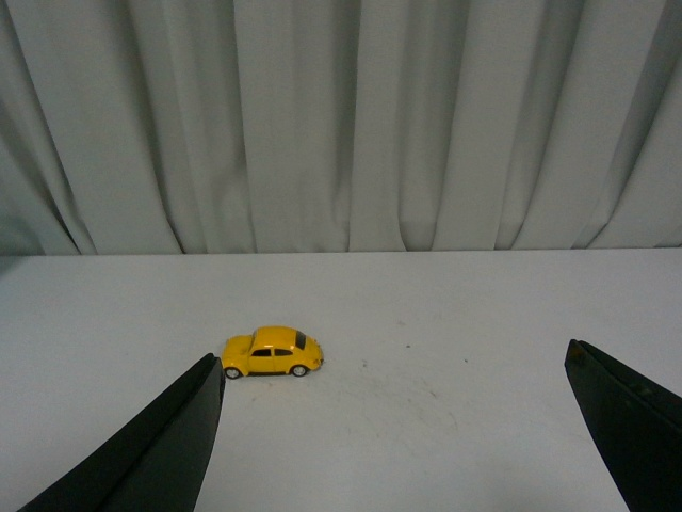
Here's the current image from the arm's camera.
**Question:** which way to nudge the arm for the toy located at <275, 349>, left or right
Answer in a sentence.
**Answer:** With respect to the fingers, the toy located at <275, 349> is located on the left.

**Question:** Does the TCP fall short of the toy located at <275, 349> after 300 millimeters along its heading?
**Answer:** no

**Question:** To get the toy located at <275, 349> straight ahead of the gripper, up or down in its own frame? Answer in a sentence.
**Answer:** In the gripper's own frame, pointing straight at the toy located at <275, 349> requires the gripper to move down.

